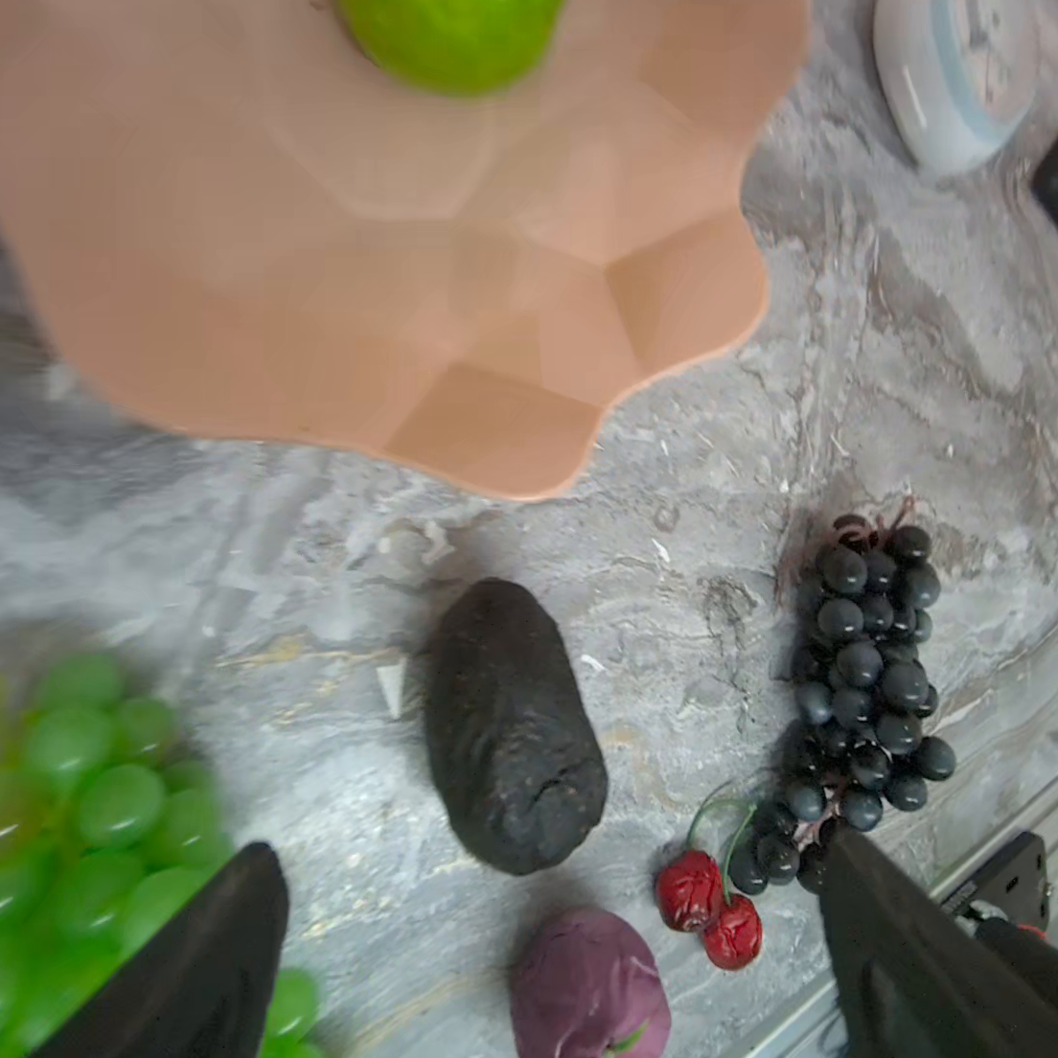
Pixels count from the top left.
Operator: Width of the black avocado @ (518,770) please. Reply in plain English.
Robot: Looks like 2.0 in.
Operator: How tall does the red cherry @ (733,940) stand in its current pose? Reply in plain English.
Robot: Its top is 0.9 in up.
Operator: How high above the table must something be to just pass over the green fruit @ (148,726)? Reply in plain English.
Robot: Its top is 1.0 in up.
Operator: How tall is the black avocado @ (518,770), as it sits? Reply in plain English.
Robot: It stands 2.0 in high.
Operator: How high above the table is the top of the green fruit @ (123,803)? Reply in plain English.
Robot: Its top is 1.6 in up.
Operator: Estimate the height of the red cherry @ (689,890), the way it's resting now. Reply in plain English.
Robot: Its top is 0.8 in up.
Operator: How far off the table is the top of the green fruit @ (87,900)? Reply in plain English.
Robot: It reaches 2.0 in.
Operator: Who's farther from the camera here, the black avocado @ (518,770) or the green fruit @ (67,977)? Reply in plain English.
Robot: It's the black avocado.
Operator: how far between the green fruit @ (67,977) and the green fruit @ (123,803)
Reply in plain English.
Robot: Just about 1.3 in.
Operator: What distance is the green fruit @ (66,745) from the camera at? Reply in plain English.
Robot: 6.0 in from the camera.
